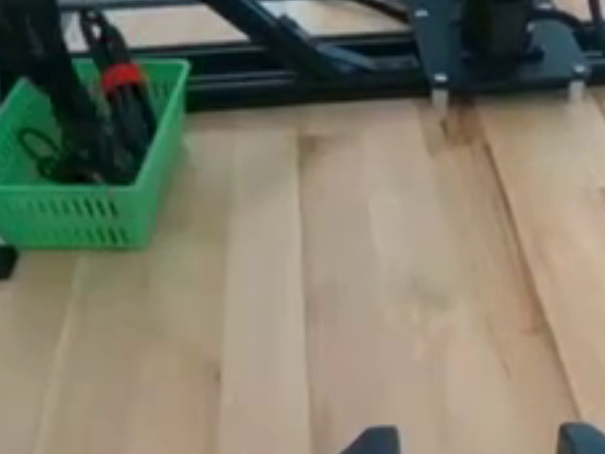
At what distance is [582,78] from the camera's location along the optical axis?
25.62 inches

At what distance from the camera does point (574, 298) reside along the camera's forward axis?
1.612ft

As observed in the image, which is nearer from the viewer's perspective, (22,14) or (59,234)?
(22,14)

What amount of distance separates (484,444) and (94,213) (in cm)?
27.2

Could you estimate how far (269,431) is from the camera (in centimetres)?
43.7

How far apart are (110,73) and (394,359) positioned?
286 millimetres

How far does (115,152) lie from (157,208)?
44 millimetres

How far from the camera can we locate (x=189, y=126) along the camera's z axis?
0.674 metres

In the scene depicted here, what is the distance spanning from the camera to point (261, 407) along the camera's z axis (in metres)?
0.450

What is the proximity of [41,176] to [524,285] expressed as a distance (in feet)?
1.066

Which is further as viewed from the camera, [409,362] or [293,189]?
[293,189]

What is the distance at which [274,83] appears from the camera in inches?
26.84

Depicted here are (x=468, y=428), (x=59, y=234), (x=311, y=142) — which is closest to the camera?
(x=468, y=428)

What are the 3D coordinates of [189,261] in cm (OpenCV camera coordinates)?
(-6.8, 2.3, 54.9)

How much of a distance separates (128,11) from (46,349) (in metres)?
0.403

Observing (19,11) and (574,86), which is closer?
(19,11)

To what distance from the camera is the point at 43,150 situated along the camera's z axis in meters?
0.601

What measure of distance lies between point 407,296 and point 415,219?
74mm

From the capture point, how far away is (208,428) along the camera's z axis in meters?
0.442

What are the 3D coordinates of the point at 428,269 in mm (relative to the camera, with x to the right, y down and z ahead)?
(78, 27, 524)

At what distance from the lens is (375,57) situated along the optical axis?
721 mm

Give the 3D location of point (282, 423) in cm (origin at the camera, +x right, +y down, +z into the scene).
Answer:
(-1.0, 10.2, 44.0)

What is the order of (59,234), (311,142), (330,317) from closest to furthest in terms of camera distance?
(330,317), (59,234), (311,142)
